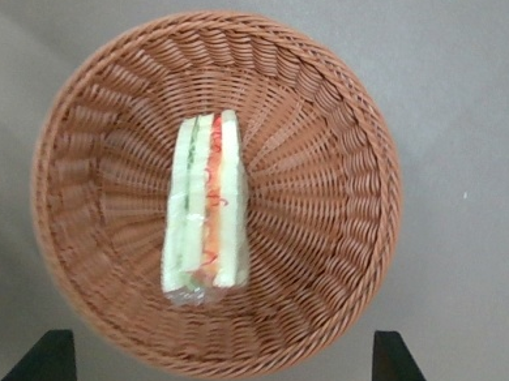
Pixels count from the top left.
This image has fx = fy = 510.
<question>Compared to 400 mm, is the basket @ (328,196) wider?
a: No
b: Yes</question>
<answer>a: No</answer>
